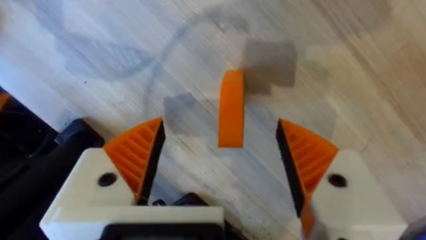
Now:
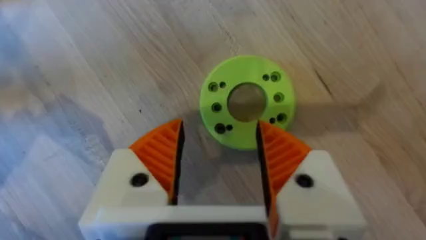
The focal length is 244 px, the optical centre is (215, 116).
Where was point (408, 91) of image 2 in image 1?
out of view
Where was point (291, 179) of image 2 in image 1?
on the gripper
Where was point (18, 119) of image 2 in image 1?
out of view
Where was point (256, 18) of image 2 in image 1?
out of view
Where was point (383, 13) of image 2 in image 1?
out of view
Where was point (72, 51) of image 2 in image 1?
out of view
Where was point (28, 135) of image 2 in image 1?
out of view
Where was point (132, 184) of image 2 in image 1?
on the gripper
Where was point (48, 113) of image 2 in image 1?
out of view
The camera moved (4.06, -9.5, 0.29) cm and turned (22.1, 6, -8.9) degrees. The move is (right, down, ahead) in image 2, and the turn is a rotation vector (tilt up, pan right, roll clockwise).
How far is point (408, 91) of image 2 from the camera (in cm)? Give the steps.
In image 1: out of view, so can't triangulate
Depth ≈ 23.5 cm
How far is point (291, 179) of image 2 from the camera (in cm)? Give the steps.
In image 1: it moves with the camera, so can't triangulate
Depth ≈ 14.7 cm
